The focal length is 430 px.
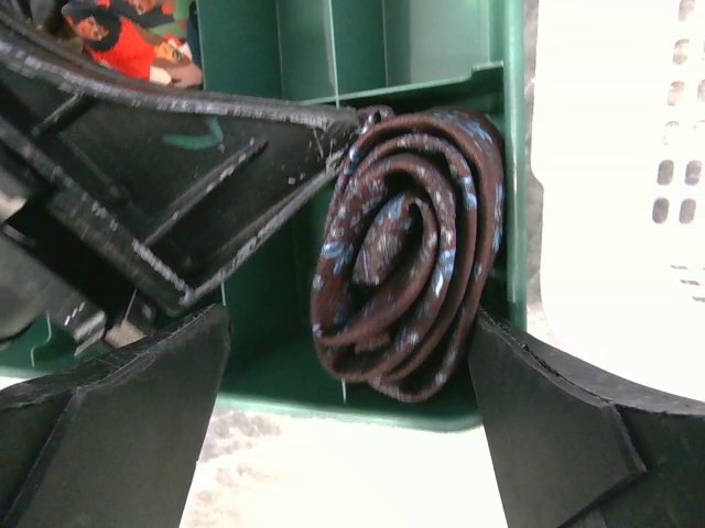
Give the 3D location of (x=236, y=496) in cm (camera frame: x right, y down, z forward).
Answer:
(-8.5, 16.1, 29.3)

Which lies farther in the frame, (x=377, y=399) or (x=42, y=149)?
(x=377, y=399)

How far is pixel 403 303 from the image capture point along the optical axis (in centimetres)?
12.9

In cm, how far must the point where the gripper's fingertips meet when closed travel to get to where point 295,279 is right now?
9.9

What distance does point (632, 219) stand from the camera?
0.188 meters

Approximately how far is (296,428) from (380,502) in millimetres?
66

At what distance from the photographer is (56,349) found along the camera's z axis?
231 millimetres

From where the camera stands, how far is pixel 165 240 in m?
0.138

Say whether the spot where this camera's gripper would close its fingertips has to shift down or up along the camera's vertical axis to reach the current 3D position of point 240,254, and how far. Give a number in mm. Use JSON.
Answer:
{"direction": "up", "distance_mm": 21}

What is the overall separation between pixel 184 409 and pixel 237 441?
7.69 inches

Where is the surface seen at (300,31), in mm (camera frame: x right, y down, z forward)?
(-32, -121, 225)

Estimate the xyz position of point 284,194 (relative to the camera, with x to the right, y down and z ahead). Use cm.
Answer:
(-2.6, -2.3, 14.7)

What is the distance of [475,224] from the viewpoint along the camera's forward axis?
123mm

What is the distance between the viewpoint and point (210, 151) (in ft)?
0.439

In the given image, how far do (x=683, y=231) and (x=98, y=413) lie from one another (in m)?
0.216

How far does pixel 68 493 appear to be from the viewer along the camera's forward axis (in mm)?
71

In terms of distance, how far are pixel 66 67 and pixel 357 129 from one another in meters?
0.083

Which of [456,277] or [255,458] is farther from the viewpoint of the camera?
[255,458]

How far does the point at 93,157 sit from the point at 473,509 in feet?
0.800

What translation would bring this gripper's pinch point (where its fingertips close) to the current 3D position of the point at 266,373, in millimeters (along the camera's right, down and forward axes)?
(-36, 31, 40)

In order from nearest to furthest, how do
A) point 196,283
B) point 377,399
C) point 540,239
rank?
1. point 196,283
2. point 377,399
3. point 540,239

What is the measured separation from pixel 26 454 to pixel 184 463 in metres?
0.058

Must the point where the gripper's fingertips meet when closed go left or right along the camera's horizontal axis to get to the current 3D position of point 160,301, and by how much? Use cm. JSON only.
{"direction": "left", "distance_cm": 5.6}

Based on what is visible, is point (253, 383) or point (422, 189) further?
point (253, 383)

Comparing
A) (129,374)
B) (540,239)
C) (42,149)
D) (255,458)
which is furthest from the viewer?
(255,458)

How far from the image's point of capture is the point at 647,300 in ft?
0.631

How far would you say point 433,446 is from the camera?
238 millimetres
